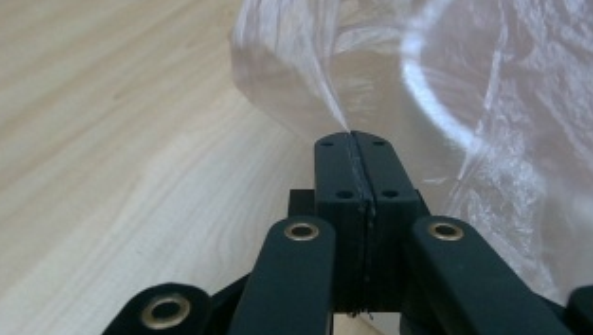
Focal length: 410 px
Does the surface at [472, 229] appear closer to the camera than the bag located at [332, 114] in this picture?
yes
